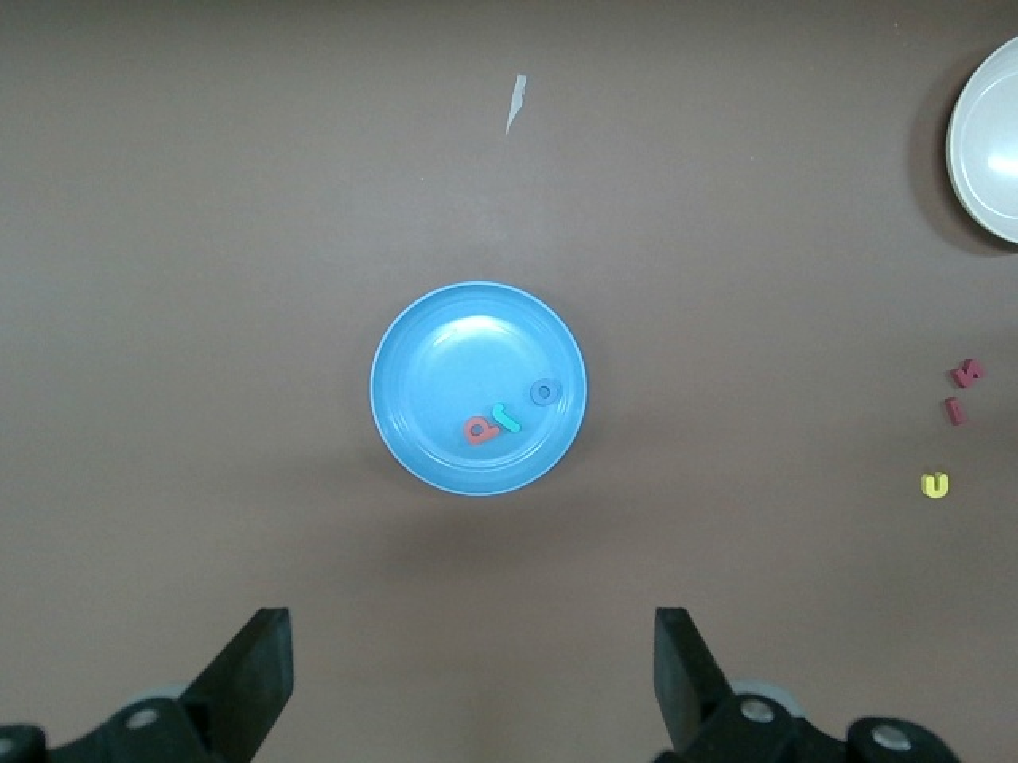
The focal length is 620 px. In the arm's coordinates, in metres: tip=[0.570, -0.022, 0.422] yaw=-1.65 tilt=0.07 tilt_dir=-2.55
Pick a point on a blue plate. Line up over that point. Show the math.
Blue plate: at (479, 374)
Going straight down, the gripper lands at: (482, 389)
Gap right in the picture ≈ -0.003 m
Gap up in the picture ≈ 0.015 m
Picture right, in the arm's axes = (cos(yaw), sin(yaw)) = (cos(-1.65), sin(-1.65)) = (-0.079, -0.997)
Picture up, in the arm's axes = (-sin(yaw), cos(yaw)) = (0.997, -0.079)
Move = gap right × picture right + gap up × picture up = -0.003 × (-0.079, -0.997) + 0.015 × (0.997, -0.079) = (0.015, 0.002) m
Target = tip + move = (0.570, -0.022) + (0.015, 0.002) = (0.585, -0.020) m
Length of the move = √(0.015² + 0.002²) = 0.015 m
Lined up before the move (within 0.02 m)? 0.015 < 0.02, so yes
